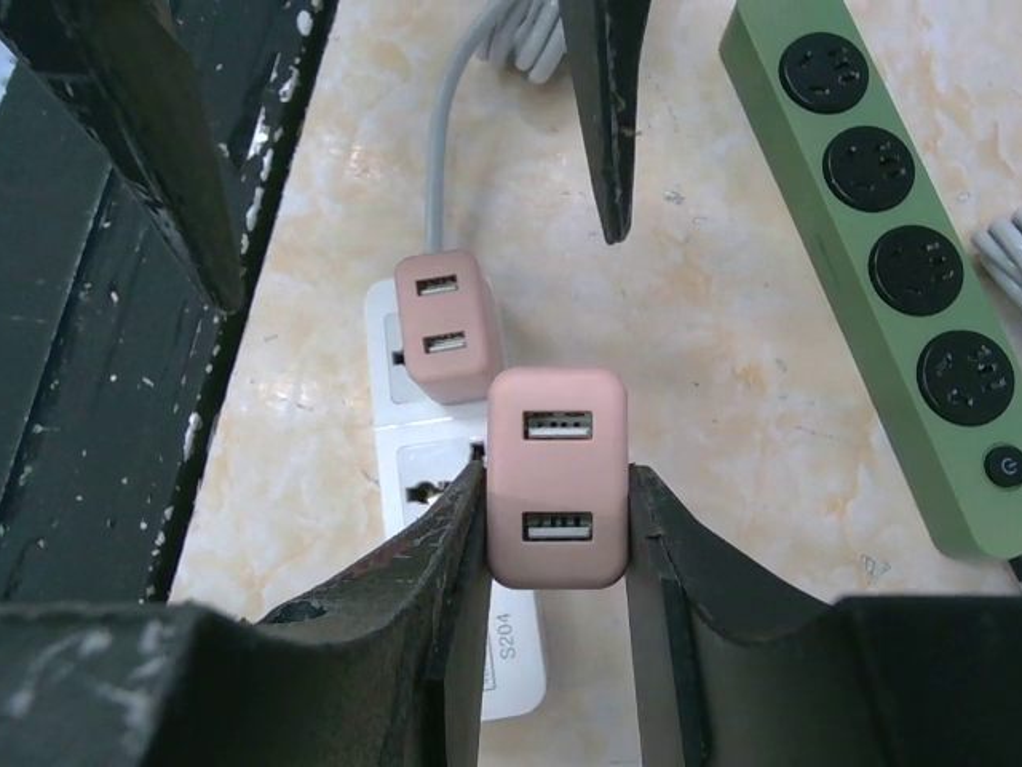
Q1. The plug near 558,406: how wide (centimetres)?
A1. I'd say 2.5 cm.

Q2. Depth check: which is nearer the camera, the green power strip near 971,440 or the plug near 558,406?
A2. The closer one is the plug.

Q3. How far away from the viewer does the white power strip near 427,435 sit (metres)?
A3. About 0.244 m.

